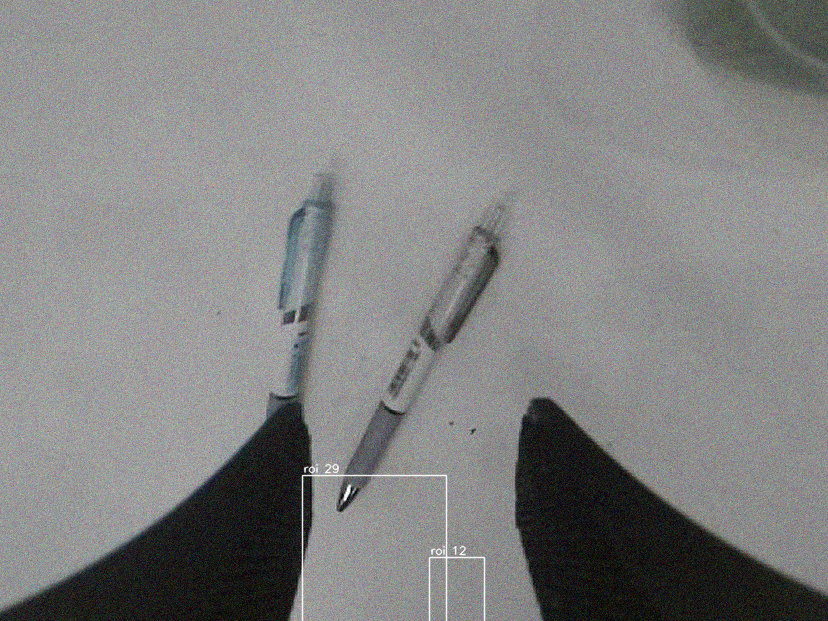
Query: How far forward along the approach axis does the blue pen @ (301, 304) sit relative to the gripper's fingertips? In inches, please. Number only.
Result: 5.5
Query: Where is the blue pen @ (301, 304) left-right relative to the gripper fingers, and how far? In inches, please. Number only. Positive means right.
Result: -1.7
